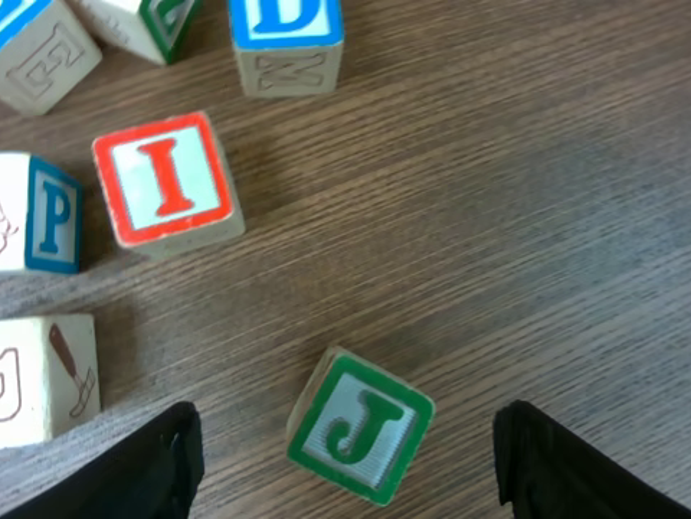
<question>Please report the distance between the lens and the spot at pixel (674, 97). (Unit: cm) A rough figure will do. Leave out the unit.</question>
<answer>17</answer>
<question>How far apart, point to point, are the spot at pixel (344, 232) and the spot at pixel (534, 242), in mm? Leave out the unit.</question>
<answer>67</answer>
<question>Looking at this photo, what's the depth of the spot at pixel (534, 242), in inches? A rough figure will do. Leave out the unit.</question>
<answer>6</answer>
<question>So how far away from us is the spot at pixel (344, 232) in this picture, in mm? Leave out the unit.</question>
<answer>156</answer>
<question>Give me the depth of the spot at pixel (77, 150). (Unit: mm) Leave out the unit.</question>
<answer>150</answer>
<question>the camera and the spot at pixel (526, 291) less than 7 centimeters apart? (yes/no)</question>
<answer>No.</answer>
